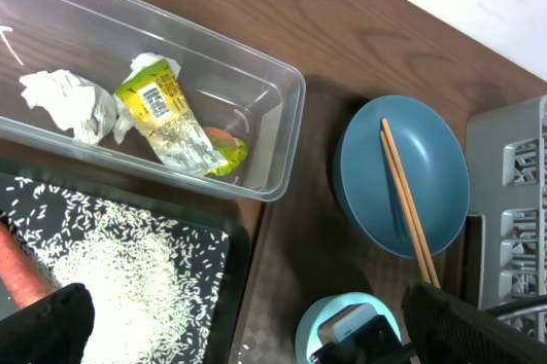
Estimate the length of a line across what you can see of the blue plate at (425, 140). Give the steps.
Real size: about 17.7 cm
Opposite edges: (362, 227), (447, 127)
Size in pixels = sqrt((447 - 362)^2 + (227 - 127)^2) = 131 px
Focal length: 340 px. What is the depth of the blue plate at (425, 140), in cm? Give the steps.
Depth = focal length * real size / size in pixels = 340 * 17.7 / 131 = 45.9 cm
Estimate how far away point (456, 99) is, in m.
0.53
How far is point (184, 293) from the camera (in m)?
0.34
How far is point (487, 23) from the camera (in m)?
0.54
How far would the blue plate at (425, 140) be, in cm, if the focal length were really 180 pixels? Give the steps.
Depth = focal length * real size / size in pixels = 180 * 17.7 / 131 = 24.3 cm
